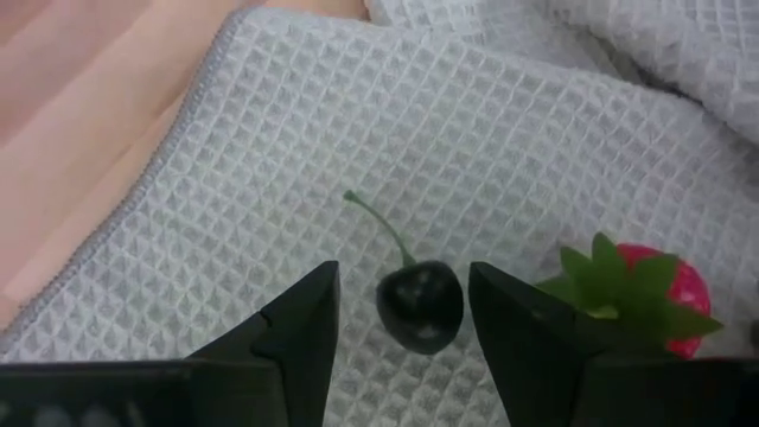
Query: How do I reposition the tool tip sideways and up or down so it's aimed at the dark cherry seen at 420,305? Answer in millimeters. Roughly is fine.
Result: 1 to the right, 6 down
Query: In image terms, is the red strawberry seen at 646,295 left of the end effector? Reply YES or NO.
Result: NO
